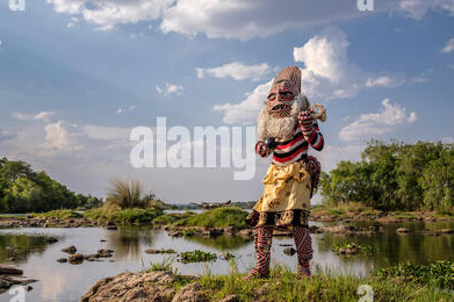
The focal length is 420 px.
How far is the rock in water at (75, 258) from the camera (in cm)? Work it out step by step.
Edges: (67, 259), (84, 258)
Actual size ~ 33.5 cm
Apparent size = sqrt((84 - 67)**2 + (259 - 258)**2) = 17 px
Depth = focal length * actual size / apparent size = 420 * 33.5 / 17 = 827.6 cm
